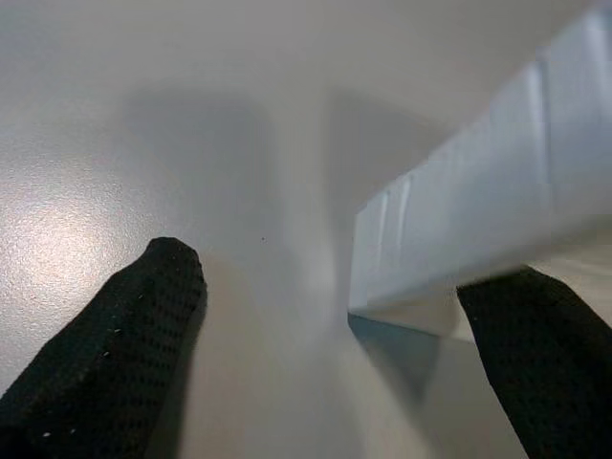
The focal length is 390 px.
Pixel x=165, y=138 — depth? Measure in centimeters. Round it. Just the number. 11
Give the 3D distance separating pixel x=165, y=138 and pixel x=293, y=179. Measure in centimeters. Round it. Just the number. 4
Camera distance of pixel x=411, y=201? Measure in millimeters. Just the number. 83
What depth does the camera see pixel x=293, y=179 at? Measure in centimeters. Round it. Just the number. 12
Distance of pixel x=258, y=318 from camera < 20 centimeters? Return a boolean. True
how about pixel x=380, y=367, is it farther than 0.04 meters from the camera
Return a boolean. True
